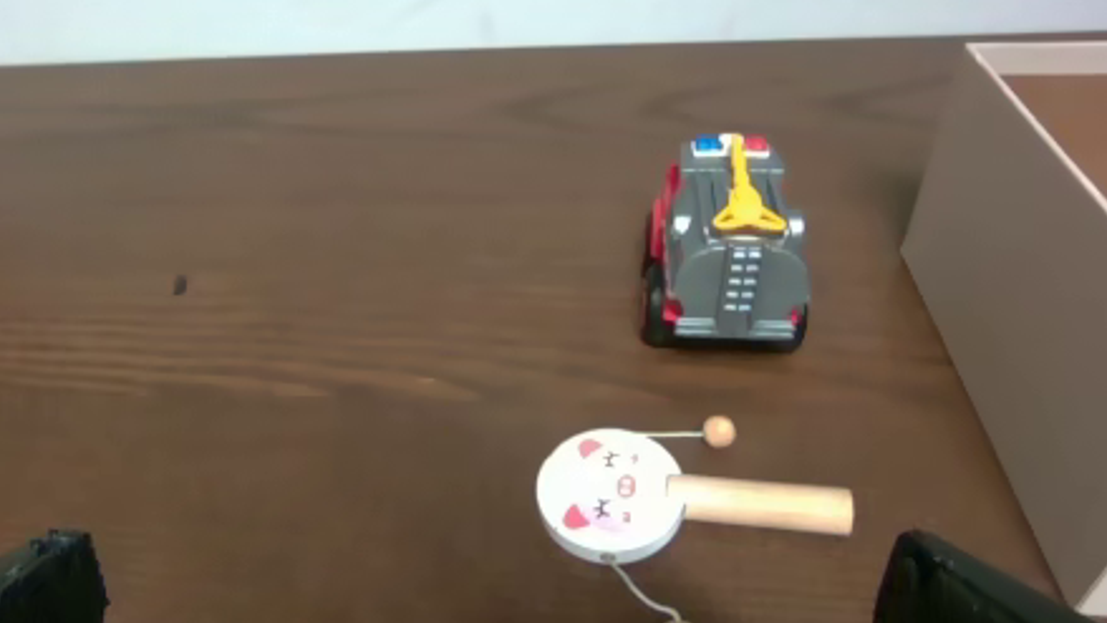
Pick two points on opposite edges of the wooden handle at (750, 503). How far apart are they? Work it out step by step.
True size ≈ 5.9 cm
Opposite edges: (668, 496), (854, 512)
Apparent size = sqrt((854 - 668)^2 + (512 - 496)^2) = 187 px
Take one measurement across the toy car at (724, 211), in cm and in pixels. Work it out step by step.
True size ≈ 8.3 cm
Opposite edges: (724, 134), (724, 339)
Apparent size = 339 - 134 = 205 px
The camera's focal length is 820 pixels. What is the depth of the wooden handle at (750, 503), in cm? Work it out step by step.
Distance = focal length * true size / apparent size = 820 * 5.9 / 187 = 25.9 cm
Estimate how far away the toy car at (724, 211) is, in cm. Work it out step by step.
Distance = focal length * true size / apparent size = 820 * 8.3 / 205 = 33.2 cm
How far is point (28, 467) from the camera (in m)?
0.320
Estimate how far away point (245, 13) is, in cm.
61.4
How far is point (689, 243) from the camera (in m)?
0.309
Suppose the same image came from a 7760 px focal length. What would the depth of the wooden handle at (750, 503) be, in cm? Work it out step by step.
Distance = focal length * true size / apparent size = 7760 * 5.9 / 187 = 244.8 cm
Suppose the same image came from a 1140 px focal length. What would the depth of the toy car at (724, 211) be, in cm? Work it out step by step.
Distance = focal length * true size / apparent size = 1140 * 8.3 / 205 = 46.2 cm
